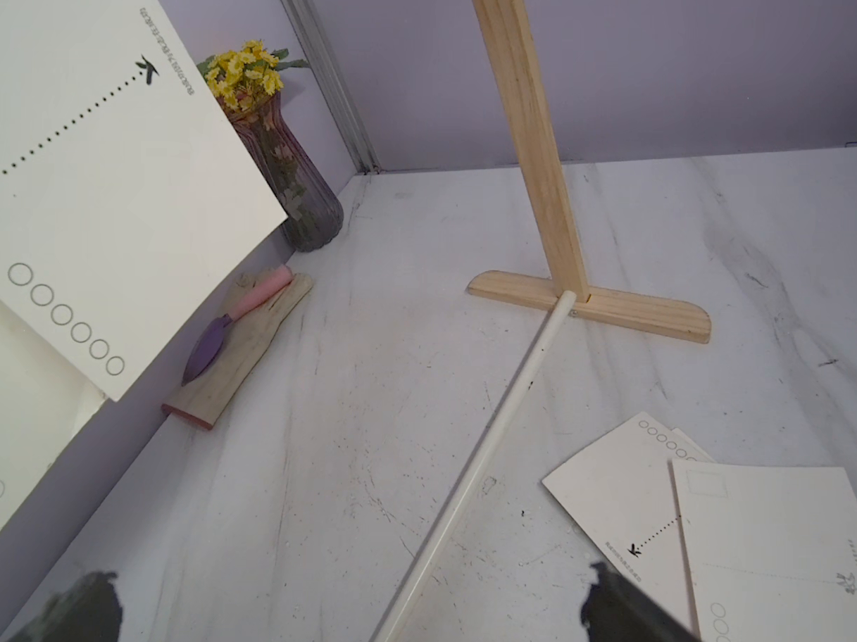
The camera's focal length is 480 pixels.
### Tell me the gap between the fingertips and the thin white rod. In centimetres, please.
The thin white rod is located 28.3 cm from the end effector's fingertips.

